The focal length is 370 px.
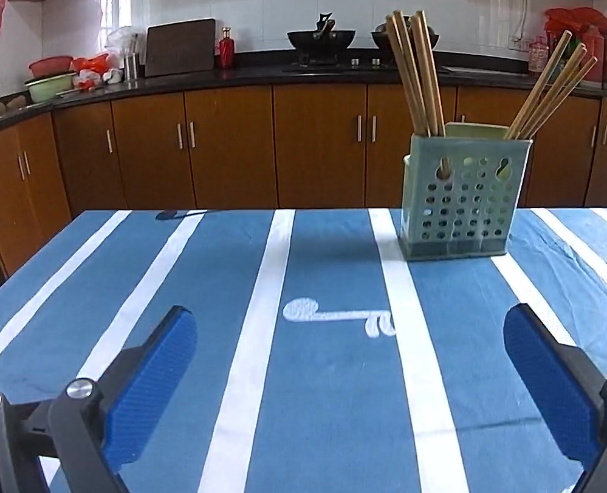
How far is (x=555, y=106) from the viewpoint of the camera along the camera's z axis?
0.302 m

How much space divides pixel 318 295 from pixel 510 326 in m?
0.272

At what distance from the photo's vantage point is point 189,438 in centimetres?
22.7

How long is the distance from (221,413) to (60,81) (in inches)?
90.09

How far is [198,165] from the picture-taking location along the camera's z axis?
5.252ft

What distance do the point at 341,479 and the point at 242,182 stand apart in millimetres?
1521

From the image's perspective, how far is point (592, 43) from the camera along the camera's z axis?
1.303 m

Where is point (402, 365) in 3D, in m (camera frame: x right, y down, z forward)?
(0.076, 0.097, 0.281)

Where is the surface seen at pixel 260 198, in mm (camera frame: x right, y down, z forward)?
(-196, -214, 1666)

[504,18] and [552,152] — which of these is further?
[504,18]

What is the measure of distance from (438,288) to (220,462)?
0.269 m

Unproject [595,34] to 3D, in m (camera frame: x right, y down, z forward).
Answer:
(1.523, -1.097, 1.277)

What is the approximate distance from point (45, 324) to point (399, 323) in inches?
14.24

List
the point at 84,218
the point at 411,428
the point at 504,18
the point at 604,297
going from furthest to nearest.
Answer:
1. the point at 504,18
2. the point at 84,218
3. the point at 604,297
4. the point at 411,428

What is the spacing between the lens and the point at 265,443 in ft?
0.742

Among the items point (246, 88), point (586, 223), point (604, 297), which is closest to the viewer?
point (604, 297)

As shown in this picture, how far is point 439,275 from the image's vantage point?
15.22 inches

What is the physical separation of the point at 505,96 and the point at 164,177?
1.591 m

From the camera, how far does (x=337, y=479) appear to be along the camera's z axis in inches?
7.84

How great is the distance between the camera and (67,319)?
1.091 feet

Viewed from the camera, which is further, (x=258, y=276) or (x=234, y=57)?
(x=234, y=57)

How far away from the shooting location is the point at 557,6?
1.540 meters

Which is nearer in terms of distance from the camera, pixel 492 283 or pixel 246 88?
pixel 492 283
